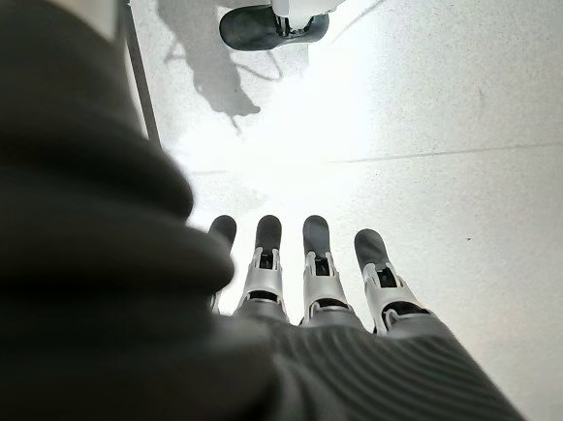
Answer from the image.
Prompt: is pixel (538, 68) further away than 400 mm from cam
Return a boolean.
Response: True

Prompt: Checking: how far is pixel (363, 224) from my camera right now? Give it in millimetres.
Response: Around 602 mm.

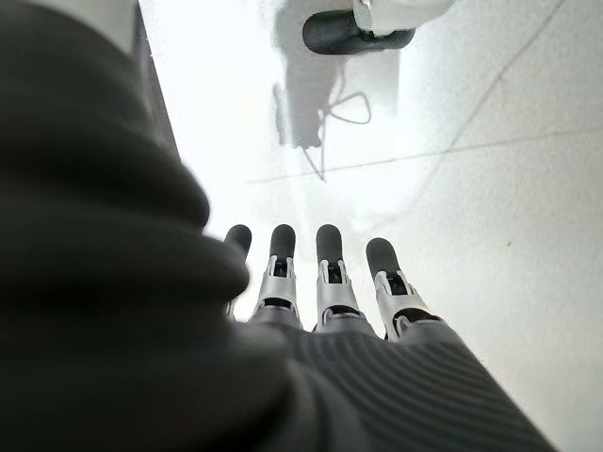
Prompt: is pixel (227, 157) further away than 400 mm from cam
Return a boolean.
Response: True

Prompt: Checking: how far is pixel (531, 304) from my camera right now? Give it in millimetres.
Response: Around 524 mm.

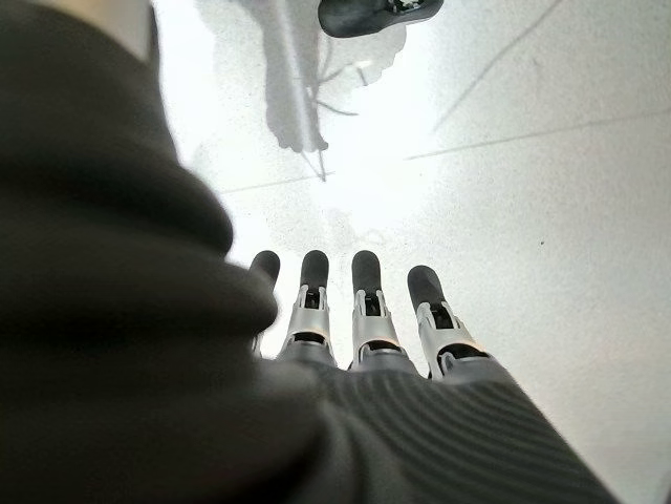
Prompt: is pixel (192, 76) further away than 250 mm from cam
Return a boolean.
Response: True

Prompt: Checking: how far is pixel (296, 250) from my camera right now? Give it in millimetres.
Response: Around 608 mm.

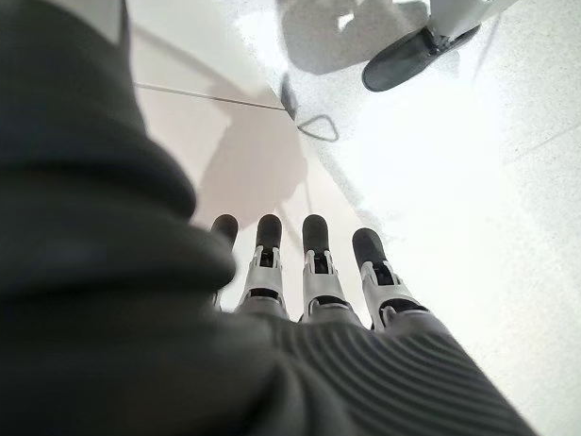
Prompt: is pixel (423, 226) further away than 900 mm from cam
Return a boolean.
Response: False

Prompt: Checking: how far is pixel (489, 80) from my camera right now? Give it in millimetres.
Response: Around 460 mm.

